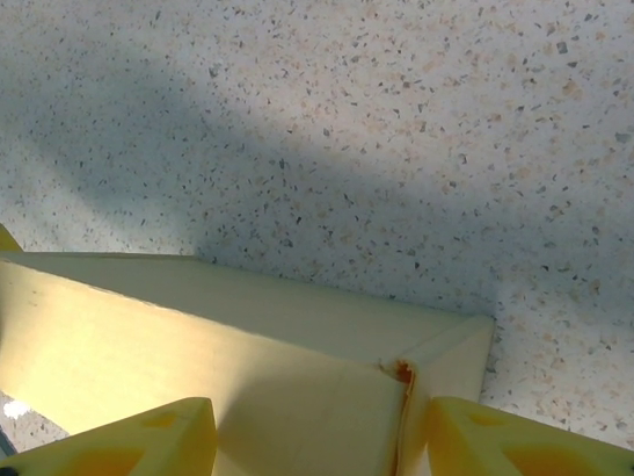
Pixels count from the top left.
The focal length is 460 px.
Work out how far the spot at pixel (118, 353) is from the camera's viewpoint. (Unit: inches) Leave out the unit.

4.5

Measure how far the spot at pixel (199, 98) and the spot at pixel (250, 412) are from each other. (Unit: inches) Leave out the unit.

7.9

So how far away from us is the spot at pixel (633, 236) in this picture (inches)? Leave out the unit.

6.0

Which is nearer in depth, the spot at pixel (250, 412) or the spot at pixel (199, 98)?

spot at pixel (250, 412)

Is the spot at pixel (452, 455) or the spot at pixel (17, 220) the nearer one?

spot at pixel (452, 455)

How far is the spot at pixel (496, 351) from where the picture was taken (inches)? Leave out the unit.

6.6

